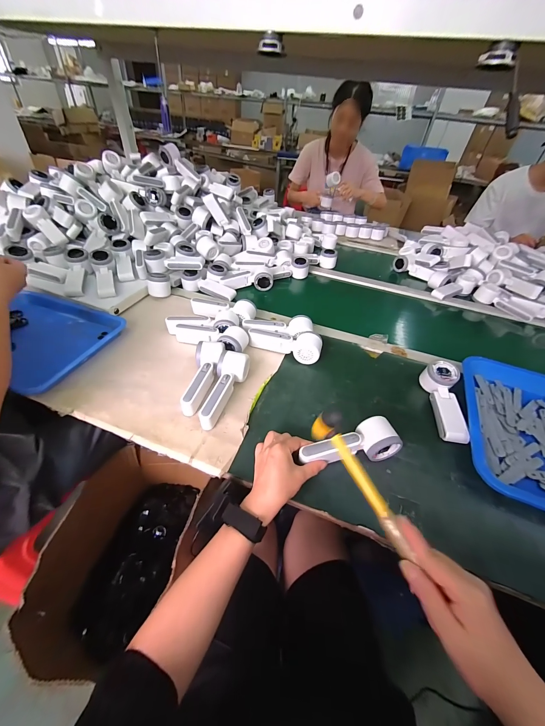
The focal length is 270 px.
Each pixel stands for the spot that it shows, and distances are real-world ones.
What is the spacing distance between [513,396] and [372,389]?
290mm

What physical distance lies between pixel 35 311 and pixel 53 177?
23.50 inches

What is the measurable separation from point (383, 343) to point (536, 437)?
33.2cm

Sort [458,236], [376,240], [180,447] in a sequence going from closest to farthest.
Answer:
[180,447] → [458,236] → [376,240]

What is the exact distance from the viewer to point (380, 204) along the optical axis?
4.971 feet

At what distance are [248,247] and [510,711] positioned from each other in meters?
0.994

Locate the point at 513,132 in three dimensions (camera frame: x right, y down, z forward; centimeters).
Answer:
(32.2, -30.8, 36.7)

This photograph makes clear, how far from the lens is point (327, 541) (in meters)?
0.521

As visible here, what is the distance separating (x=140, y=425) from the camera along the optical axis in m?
0.460

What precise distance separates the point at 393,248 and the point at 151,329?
1.073 m

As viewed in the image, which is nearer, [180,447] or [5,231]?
[180,447]

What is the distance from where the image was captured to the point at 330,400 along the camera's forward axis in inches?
21.26

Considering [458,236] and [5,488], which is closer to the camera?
[5,488]

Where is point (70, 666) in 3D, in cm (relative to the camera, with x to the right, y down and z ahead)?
(-41.8, 63.0, 54.6)

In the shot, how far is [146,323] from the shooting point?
67.1cm

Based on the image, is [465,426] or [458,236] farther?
[458,236]

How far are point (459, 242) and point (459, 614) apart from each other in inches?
46.02

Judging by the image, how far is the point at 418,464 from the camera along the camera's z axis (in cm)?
44.9

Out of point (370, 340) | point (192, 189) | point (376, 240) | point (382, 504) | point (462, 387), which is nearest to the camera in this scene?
point (382, 504)

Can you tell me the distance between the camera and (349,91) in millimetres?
1231

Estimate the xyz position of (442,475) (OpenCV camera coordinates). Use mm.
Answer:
(275, 183, 438)

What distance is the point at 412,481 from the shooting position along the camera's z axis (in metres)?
0.430

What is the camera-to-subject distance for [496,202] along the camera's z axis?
144.7 centimetres
